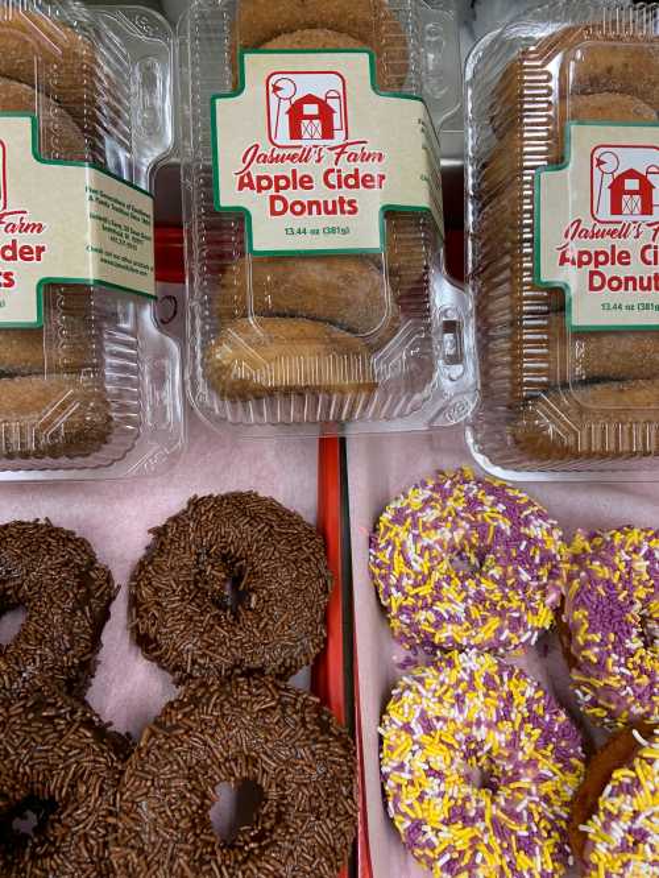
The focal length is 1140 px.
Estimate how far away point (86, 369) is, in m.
0.461
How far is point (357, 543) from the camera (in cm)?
50.1
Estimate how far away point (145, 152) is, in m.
0.496
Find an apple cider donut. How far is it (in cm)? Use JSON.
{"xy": [286, 359], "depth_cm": 45.0}
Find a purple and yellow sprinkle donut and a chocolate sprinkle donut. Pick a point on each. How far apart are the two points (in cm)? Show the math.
Purple and yellow sprinkle donut: pixel (467, 564), depth ≈ 51.9 cm
Chocolate sprinkle donut: pixel (236, 756), depth ≈ 45.9 cm
Gap across the image ≈ 12.2 cm
Depth gap = 51.9 - 45.9 = 6.0 cm
Straight-line distance = √(gap across the image² + depth gap²) = √(12.2² + 6.0²) = 13.6 cm
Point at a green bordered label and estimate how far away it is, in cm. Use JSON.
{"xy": [319, 153], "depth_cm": 45.5}
